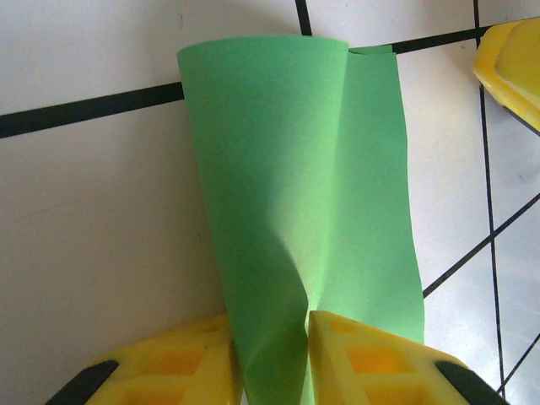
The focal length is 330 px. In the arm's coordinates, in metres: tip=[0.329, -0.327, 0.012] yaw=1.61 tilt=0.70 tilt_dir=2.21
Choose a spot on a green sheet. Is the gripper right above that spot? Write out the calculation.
Green sheet: at (287, 169)
Spot straight below the gripper: (273, 325)
Gap right in the picture ≈ -0.005 m, after correcting for the viewing angle (in raw pixels, the point is right of the landing spot)
Gap up in the picture ≈ 0.043 m
Picture right, in the arm's axes = (cos(yaw), sin(yaw)) = (cos(1.61), sin(1.61)) = (-0.039, 0.999)
Picture up, in the arm's axes = (-sin(yaw), cos(yaw)) = (-0.999, -0.039)
Move = gap right · picture right + gap up · picture up = -0.005 · (-0.039, 0.999) + 0.043 · (-0.999, -0.039) = (-0.043, -0.007) m
Goal = tip + move = (0.329, -0.327) + (-0.043, -0.007) = (0.286, -0.334) m
Distance to move = √((-0.043)² + (-0.007)²) = 0.044 m
Lined up (within 0.02 m)? 0.044 ≥ 0.02, so no
